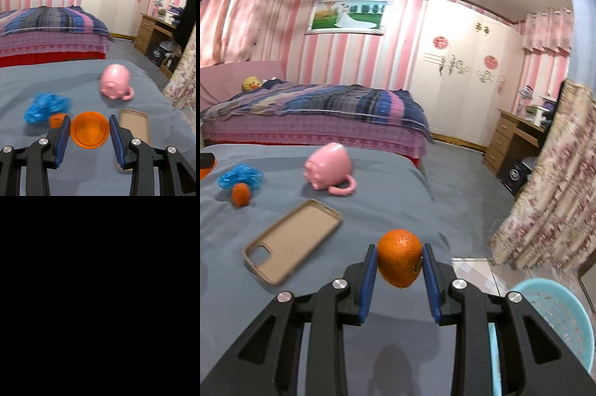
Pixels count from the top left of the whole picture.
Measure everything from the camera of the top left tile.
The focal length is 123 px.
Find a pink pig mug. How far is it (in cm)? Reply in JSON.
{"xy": [115, 85], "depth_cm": 29.0}
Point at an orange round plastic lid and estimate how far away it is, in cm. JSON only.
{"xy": [89, 132], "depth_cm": 11.4}
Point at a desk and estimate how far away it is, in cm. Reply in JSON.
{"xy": [155, 30], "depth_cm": 167.9}
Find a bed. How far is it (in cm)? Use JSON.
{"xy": [26, 42], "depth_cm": 95.1}
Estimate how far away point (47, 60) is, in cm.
112.9
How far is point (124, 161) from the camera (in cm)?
6.1
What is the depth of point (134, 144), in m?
0.069
